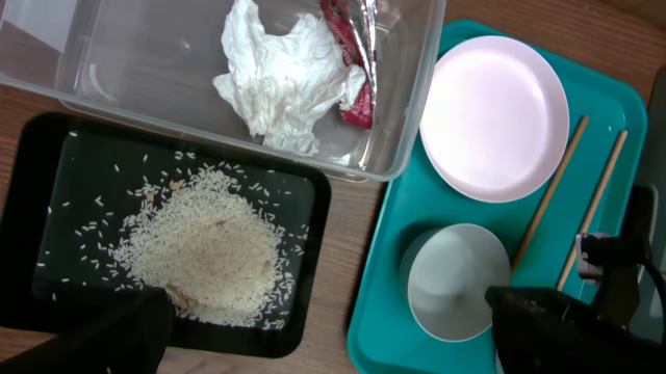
Q: Which is closer to the hand's fingertips, the white tissue near [289, 78] or the black tray near [63, 172]?
A: That's the white tissue.
